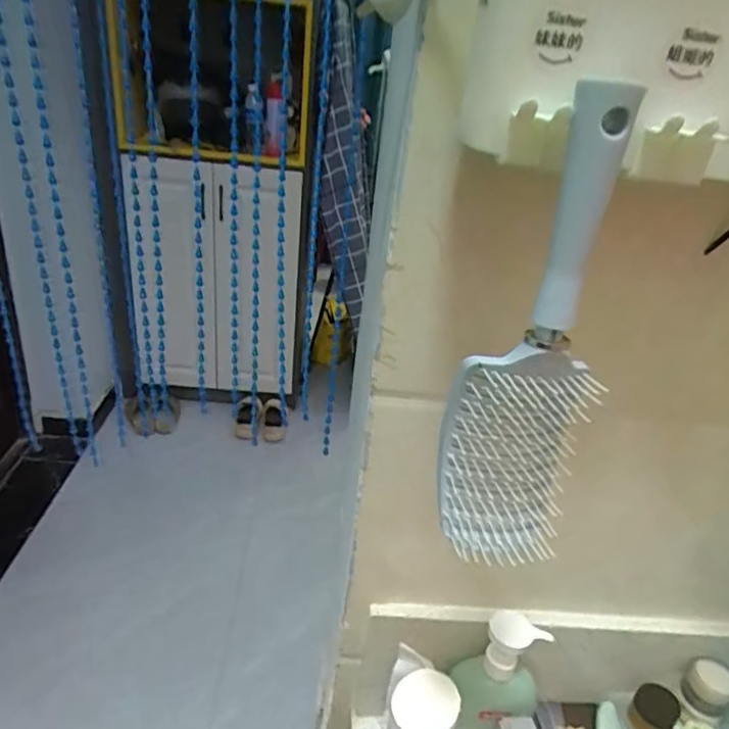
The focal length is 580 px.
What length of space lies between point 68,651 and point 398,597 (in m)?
1.407

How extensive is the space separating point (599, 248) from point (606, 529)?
25.8cm

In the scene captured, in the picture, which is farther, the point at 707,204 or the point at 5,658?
the point at 5,658

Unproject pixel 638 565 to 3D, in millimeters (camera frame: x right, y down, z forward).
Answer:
(246, 180, 520)

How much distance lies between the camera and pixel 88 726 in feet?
4.429

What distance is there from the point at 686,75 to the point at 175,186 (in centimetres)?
249.9

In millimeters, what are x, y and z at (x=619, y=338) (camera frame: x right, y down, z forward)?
(184, -19, 418)

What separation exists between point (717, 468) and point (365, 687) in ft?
1.290

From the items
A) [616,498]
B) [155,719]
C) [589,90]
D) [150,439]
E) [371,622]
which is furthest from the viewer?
[150,439]

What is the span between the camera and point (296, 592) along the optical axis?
170.1 cm

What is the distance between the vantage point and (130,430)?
242.8 centimetres

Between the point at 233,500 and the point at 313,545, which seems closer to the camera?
the point at 313,545

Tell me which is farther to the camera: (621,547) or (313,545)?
(313,545)

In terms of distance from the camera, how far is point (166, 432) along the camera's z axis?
8.140 ft

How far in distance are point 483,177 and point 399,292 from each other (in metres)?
0.089

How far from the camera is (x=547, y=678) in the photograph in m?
0.563

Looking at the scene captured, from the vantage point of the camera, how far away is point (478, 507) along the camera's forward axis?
336 mm

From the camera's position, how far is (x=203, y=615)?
1685mm

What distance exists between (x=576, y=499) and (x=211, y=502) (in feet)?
5.892

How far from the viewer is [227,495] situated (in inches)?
82.88

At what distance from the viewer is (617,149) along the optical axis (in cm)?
24.4

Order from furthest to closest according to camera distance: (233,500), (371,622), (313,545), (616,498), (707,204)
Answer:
(233,500), (313,545), (371,622), (616,498), (707,204)

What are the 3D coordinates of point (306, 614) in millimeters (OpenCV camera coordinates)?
(-162, 700, 1621)
